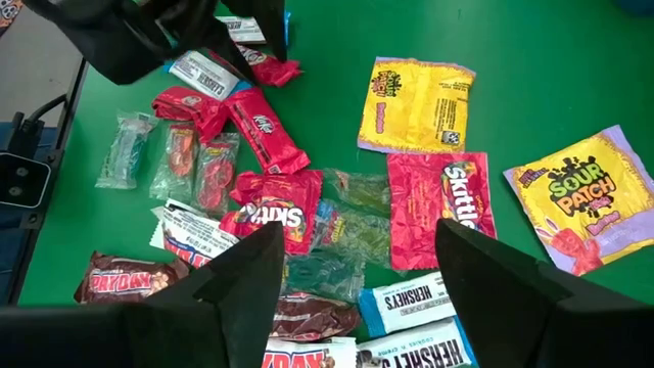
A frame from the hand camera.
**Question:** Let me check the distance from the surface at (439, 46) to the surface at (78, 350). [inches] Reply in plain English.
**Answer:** I get 11.7 inches.

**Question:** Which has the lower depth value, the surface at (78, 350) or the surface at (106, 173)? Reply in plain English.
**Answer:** Closer: the surface at (78, 350)

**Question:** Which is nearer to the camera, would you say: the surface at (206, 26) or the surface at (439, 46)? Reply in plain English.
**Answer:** The surface at (206, 26) sits closer.

